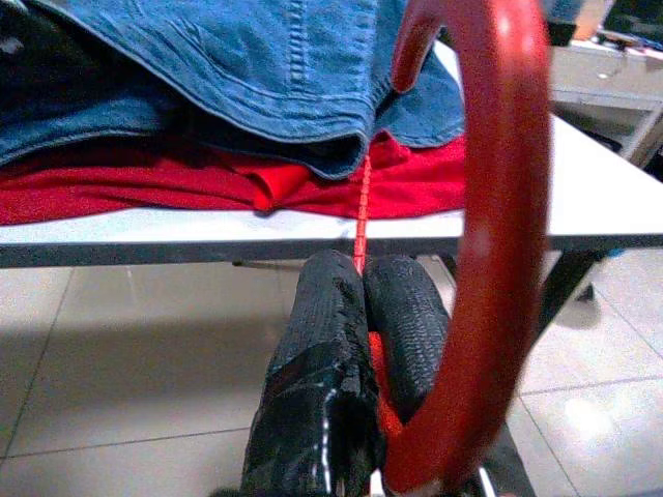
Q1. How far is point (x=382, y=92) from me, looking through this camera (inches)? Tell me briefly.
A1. Relative to the camera, point (x=382, y=92) sits at a depth of 12.5 in.

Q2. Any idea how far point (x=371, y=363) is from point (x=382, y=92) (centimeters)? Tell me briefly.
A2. The distance from point (x=371, y=363) to point (x=382, y=92) is 29.3 cm.

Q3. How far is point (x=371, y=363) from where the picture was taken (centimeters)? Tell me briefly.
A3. Looking through the camera, point (x=371, y=363) is about 6.1 cm away.

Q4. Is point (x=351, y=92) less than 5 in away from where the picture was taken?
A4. nope

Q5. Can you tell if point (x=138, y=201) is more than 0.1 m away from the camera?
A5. yep

